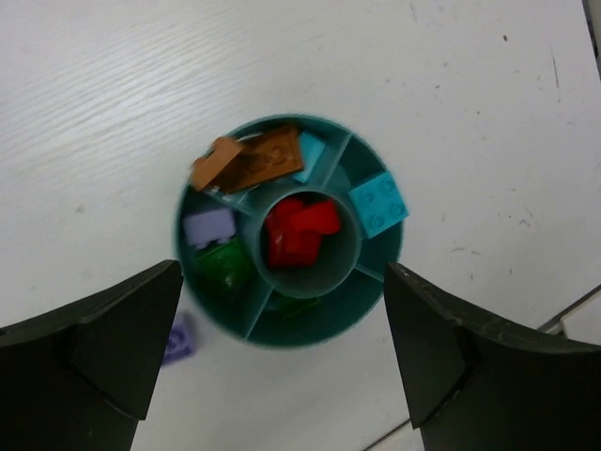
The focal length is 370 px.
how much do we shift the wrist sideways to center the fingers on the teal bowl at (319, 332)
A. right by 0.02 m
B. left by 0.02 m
A. right by 0.02 m
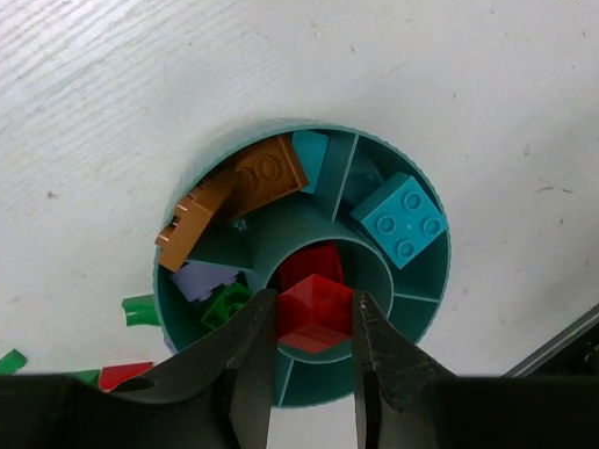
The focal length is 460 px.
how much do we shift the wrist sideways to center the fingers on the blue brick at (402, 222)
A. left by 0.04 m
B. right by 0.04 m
B. right by 0.04 m
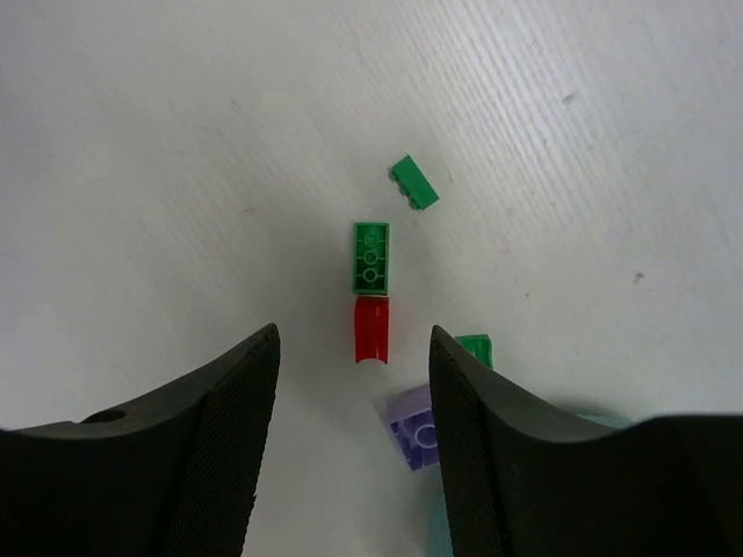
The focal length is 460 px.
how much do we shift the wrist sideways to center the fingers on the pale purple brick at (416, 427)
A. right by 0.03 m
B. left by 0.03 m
A. right by 0.03 m
